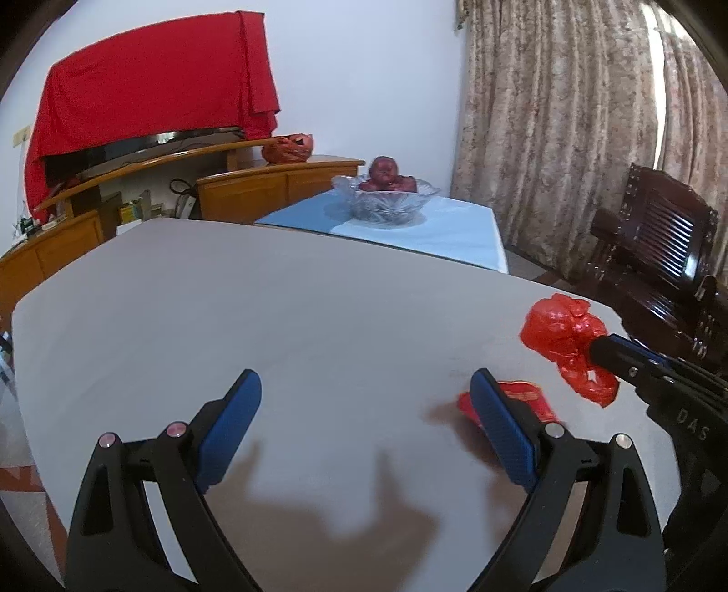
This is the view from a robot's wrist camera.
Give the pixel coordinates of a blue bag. not in the image
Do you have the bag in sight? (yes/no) yes
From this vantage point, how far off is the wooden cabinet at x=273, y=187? 1.136 m
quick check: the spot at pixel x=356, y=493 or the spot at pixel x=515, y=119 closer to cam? the spot at pixel x=356, y=493
